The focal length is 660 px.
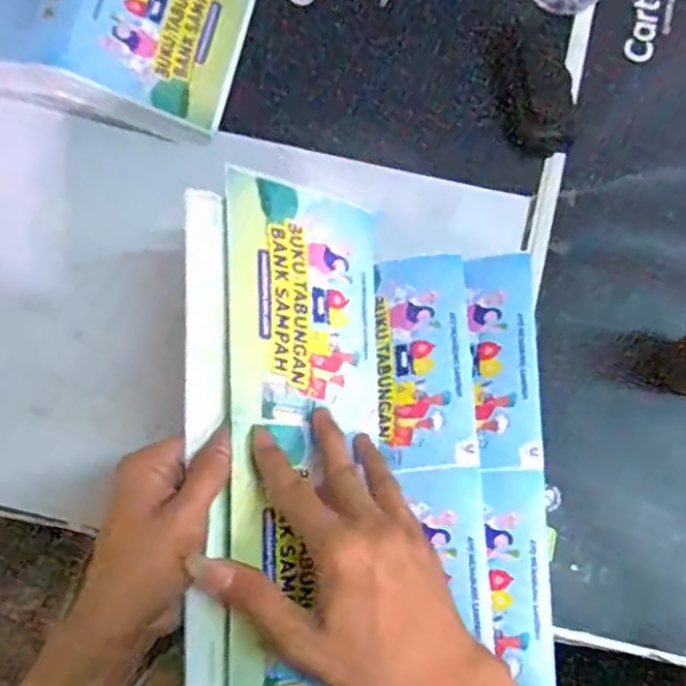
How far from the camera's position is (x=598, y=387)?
0.47 meters

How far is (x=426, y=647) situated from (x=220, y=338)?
202 mm

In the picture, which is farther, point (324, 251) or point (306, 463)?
point (324, 251)

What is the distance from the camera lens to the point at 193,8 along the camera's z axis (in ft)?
1.90

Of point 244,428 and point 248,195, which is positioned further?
point 248,195

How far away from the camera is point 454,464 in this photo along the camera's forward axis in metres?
0.42

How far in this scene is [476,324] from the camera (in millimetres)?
462

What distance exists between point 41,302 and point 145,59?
205 mm

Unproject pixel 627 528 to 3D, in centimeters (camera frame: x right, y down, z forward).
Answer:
(20.5, 13.3, 44.4)

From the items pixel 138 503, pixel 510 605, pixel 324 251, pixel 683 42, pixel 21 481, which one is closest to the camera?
pixel 138 503

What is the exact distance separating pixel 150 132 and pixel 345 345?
254 mm

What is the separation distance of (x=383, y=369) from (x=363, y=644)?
205mm

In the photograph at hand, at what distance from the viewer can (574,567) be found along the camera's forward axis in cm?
43.7

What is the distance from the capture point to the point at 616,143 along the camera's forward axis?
539 millimetres

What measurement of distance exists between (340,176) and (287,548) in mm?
301

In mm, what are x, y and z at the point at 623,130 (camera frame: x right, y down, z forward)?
(230, -171, 542)

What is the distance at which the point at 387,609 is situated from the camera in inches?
12.01

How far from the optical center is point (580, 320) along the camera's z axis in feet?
1.62

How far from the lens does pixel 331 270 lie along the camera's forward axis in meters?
0.44

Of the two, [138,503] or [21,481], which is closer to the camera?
[138,503]

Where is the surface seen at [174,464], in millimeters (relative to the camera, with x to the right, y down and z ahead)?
(-91, 67, 362)

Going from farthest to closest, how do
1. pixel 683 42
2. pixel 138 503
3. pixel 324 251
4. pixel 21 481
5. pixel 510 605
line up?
pixel 683 42 → pixel 21 481 → pixel 324 251 → pixel 510 605 → pixel 138 503

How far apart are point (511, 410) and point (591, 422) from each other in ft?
0.27
